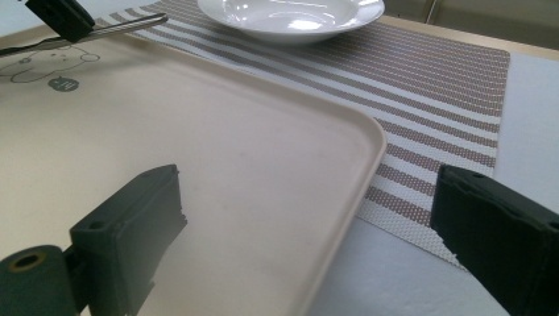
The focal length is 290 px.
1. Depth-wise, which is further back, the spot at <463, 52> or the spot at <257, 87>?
The spot at <463, 52>.
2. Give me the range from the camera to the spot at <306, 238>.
5.9 in.
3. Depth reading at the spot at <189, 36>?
12.9 in.
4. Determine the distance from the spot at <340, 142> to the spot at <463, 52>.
8.7 in.
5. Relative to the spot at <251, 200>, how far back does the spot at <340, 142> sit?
1.4 in.
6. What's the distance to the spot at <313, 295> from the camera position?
4.8 in.
